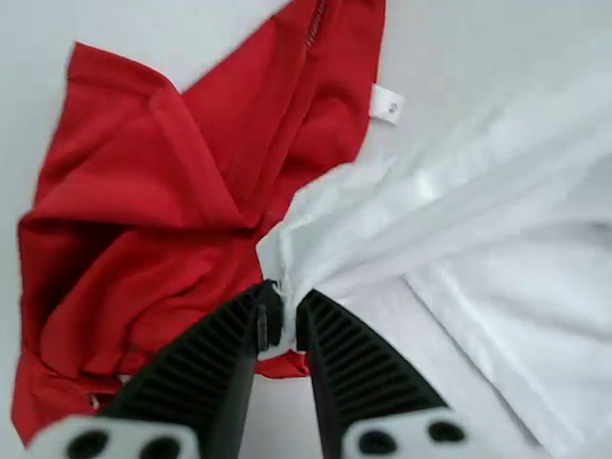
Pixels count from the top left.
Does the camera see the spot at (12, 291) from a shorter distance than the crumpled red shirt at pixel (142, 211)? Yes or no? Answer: no
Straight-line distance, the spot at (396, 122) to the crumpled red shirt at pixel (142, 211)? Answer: approximately 13 centimeters
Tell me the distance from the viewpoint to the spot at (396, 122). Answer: approximately 21 centimeters
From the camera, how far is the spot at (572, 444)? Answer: approximately 23 centimeters
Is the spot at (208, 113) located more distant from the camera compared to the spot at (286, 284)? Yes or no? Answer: yes
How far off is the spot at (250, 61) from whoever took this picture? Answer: approximately 21 centimeters
